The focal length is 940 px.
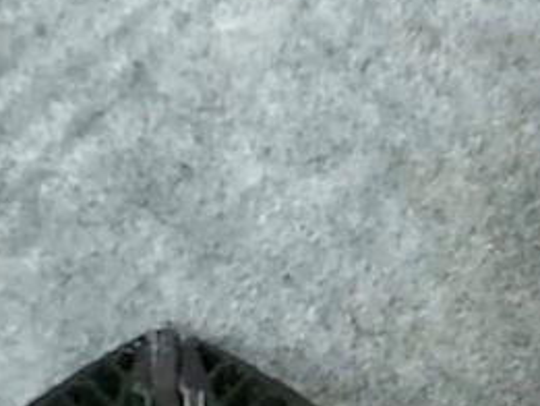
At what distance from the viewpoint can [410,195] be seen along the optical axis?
0.139m

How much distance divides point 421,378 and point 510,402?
0.56 inches

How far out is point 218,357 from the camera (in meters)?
0.118

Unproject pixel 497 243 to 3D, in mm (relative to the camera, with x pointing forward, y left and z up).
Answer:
(141, -34, -6)

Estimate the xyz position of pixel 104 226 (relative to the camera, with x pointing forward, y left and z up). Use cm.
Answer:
(13.4, 2.4, -0.3)

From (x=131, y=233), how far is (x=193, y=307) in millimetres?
14

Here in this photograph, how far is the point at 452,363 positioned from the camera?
14.2cm

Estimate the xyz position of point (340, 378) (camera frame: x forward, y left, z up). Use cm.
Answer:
(14.0, -1.0, -2.6)

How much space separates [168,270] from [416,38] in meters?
0.049

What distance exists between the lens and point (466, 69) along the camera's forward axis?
0.139 metres

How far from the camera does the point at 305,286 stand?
5.44 inches

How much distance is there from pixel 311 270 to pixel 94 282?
3.2cm

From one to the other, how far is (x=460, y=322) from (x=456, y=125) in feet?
0.096

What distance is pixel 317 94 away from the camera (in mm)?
136

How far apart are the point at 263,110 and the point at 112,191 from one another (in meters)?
0.025

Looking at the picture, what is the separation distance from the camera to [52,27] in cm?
13.1

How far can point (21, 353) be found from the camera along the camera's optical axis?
13.4 centimetres

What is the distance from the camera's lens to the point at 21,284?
13.3 cm
